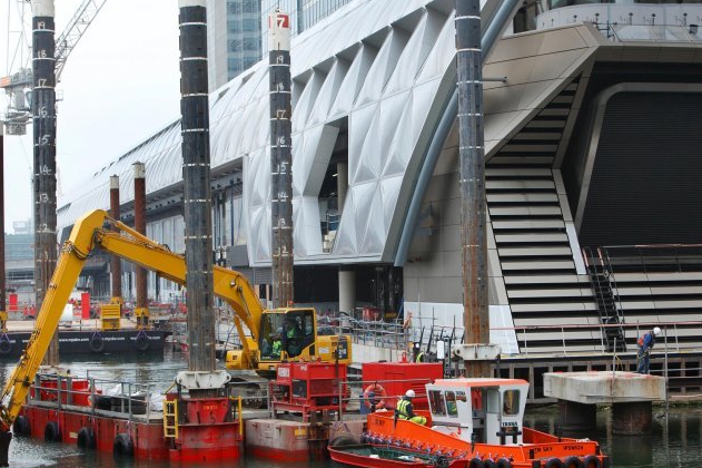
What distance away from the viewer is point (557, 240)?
54.6 meters

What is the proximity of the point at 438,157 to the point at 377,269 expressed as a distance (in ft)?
53.8

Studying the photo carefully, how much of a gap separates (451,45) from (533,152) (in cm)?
548

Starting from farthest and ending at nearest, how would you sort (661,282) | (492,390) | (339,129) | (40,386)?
1. (339,129)
2. (661,282)
3. (40,386)
4. (492,390)

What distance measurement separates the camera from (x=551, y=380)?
4118cm

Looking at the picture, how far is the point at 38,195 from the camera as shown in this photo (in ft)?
172

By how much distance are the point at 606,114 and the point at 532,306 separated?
8.40 meters

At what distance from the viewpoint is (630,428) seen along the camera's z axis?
3996cm

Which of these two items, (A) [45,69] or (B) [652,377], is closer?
(B) [652,377]

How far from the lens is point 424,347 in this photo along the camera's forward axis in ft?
183

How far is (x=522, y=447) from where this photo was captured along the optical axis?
32241 mm

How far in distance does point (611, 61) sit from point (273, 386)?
20.3 meters

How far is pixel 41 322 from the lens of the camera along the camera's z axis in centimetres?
4073

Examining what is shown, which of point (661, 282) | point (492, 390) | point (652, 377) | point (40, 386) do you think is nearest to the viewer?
point (492, 390)

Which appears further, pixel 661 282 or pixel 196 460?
pixel 661 282

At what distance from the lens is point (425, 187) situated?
5698cm

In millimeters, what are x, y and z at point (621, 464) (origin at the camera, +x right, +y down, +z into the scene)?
(7009, 5956, 35461)

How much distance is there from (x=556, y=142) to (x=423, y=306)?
9.94 meters

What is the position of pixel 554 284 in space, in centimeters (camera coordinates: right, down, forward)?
(792, 197, 5325)

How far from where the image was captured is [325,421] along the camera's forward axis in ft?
123

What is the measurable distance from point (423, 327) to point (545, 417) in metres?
13.2

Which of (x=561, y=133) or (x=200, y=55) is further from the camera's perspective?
(x=561, y=133)

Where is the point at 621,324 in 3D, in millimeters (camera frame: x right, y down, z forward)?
(9627, 3229, 48722)
